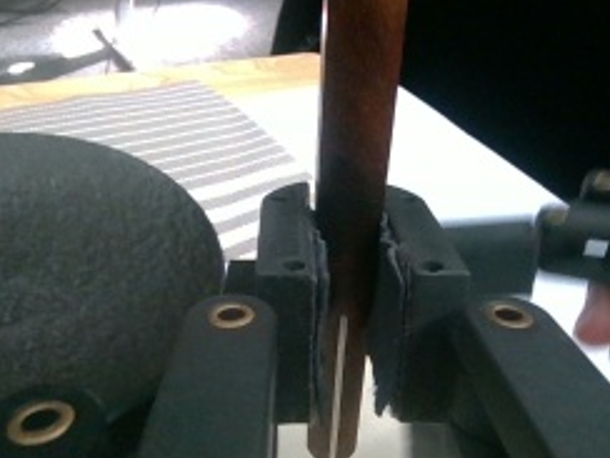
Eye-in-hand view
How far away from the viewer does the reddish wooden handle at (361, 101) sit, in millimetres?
It's about 83mm away.

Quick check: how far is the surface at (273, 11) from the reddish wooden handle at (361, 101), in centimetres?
Just about 254.8cm.

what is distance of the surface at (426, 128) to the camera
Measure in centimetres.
It's about 54.6cm away.

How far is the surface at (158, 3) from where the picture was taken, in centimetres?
Depth: 215.3cm.

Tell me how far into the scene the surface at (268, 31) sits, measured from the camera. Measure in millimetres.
Roughly 2239mm.

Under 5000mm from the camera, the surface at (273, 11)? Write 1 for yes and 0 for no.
1

